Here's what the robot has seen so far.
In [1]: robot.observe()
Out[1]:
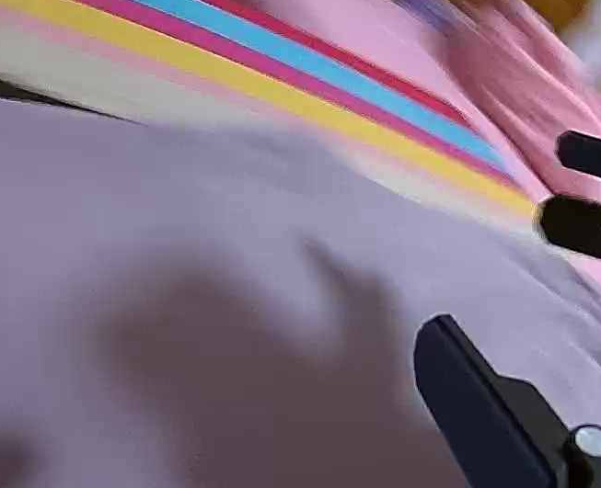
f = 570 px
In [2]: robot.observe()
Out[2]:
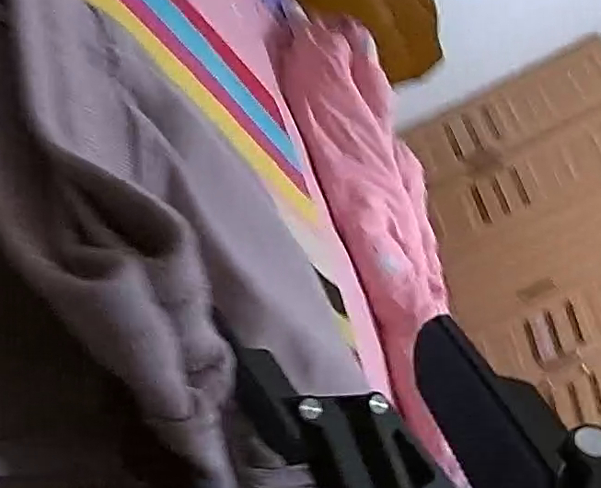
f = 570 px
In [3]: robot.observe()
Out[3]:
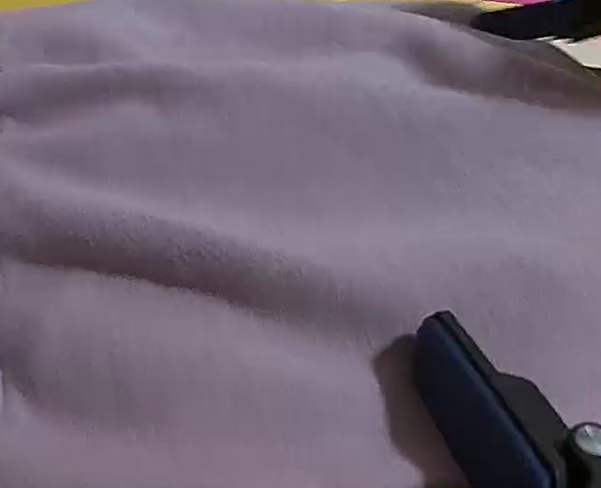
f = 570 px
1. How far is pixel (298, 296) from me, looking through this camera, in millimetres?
119 mm
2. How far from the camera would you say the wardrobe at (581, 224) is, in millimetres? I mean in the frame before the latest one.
2576 mm
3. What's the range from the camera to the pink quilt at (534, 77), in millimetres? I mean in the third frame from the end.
1253 mm
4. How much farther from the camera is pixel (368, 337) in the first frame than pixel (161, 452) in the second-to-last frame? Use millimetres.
129 mm
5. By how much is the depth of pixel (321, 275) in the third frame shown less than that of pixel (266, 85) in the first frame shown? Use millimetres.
295 mm
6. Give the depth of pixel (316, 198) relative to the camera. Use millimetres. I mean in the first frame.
331 mm
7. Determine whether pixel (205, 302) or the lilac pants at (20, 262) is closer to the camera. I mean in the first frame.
The lilac pants at (20, 262)
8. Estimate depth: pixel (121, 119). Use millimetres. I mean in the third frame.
141 mm
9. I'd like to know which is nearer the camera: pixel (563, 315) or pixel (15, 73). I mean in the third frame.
Pixel (563, 315)
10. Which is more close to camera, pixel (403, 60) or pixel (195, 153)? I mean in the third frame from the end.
Pixel (195, 153)
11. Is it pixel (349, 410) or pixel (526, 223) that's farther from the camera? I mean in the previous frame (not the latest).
Pixel (526, 223)
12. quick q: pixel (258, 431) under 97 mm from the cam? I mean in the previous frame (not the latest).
No
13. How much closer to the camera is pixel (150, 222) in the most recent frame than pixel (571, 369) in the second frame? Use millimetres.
2277 mm
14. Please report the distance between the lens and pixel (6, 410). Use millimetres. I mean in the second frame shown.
149 mm
